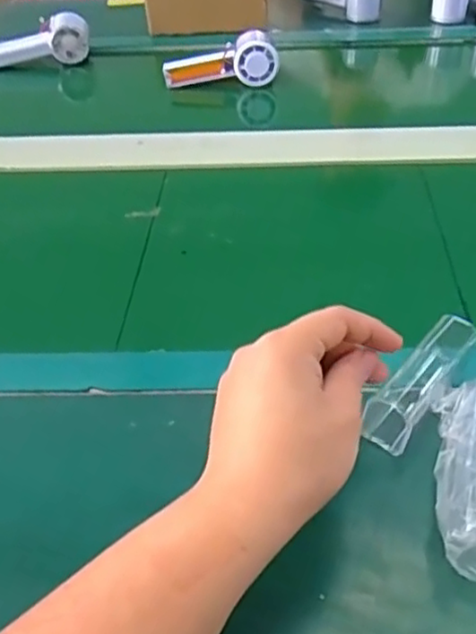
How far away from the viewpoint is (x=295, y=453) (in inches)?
12.40

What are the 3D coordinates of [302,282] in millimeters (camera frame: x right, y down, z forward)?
(59, -31, 622)

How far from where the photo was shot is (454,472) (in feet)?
1.27

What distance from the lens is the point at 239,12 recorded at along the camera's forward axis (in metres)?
1.05

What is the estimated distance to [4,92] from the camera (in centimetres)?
105.3

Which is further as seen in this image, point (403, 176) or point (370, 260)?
point (403, 176)

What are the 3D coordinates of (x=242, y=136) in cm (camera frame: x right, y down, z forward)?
(0.6, -21.7, 82.4)

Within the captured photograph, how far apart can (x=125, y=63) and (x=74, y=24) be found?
0.280 feet

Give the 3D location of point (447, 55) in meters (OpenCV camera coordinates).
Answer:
(0.334, -0.416, 1.077)

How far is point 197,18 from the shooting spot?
1.06 meters

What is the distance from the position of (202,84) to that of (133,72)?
181 millimetres

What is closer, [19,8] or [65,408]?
[65,408]

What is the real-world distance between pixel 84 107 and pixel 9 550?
2.312 feet

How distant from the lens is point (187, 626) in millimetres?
292

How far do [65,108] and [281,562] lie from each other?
87.6 centimetres

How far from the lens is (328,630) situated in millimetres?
350

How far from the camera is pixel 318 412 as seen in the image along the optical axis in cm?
32.5

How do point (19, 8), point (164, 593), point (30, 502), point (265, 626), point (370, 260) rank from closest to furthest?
point (164, 593), point (265, 626), point (30, 502), point (370, 260), point (19, 8)

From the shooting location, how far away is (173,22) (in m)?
1.06

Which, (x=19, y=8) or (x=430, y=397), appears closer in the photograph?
(x=430, y=397)

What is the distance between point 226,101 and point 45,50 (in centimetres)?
28.5

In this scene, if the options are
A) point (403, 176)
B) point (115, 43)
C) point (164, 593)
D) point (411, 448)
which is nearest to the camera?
point (164, 593)

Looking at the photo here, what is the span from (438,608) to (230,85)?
742 millimetres
